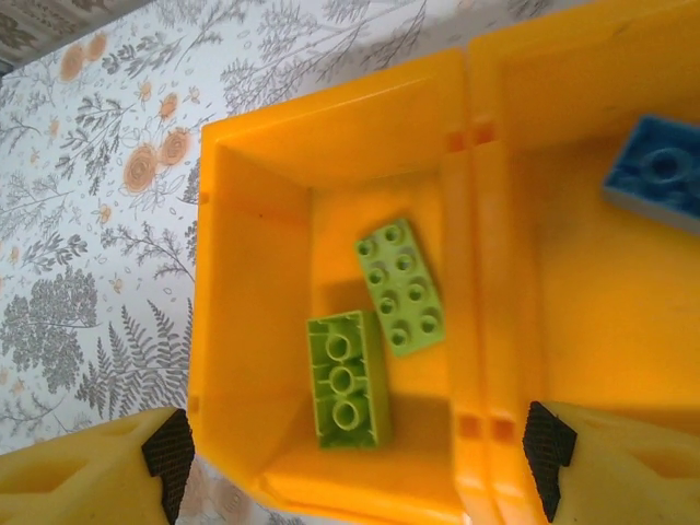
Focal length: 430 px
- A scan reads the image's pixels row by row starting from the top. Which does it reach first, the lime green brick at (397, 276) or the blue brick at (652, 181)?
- the blue brick
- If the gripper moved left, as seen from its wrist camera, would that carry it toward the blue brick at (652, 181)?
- no
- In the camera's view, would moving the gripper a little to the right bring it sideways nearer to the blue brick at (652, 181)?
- yes
